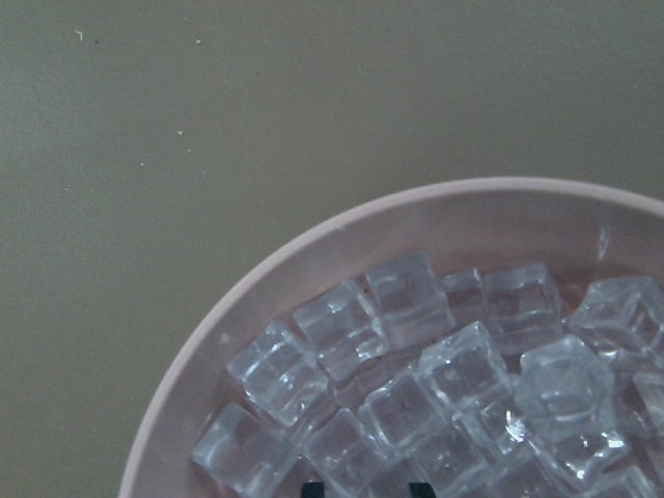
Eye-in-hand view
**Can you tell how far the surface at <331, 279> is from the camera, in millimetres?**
156

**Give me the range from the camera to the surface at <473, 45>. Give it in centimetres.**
22.8

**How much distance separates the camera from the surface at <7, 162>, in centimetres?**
25.7

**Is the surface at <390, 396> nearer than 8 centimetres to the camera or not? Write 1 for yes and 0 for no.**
0

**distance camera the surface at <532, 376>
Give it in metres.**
0.153

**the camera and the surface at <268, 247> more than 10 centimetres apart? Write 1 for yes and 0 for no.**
1

